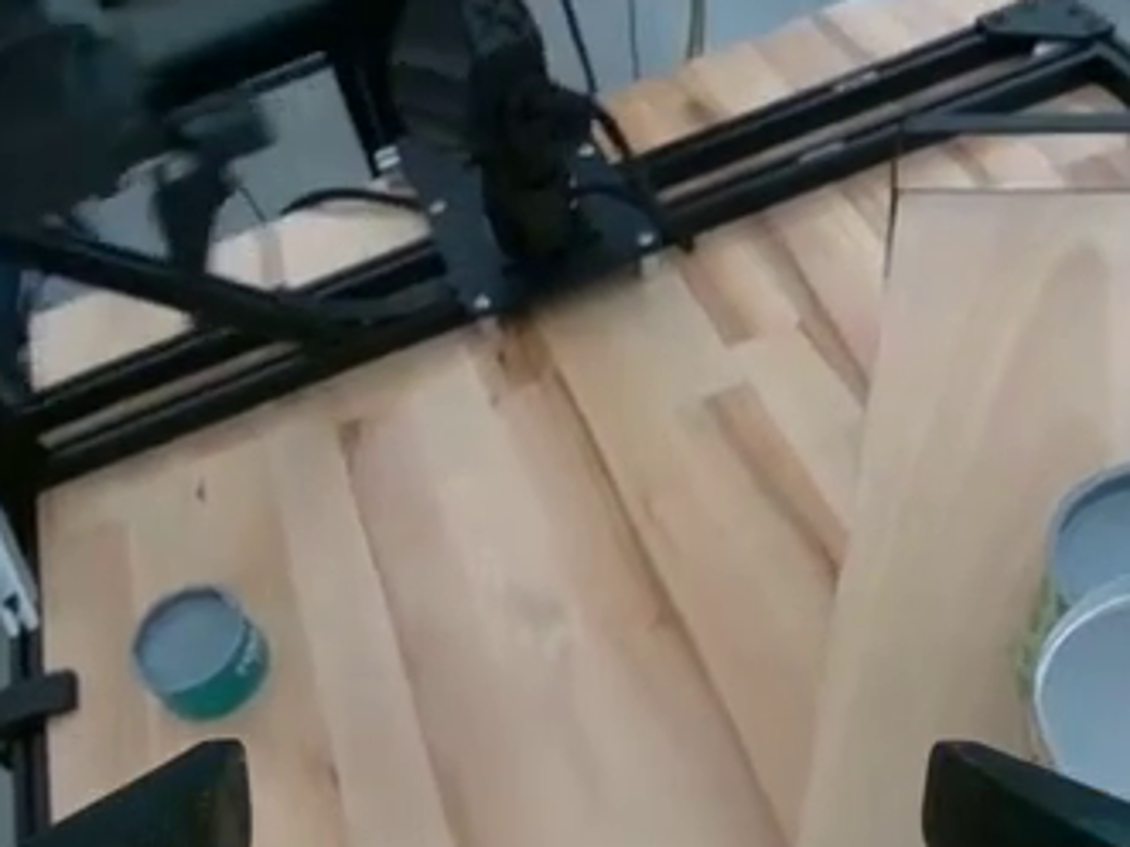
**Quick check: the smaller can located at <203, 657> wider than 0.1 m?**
no

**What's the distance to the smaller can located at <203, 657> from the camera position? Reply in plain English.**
That's 0.564 m.

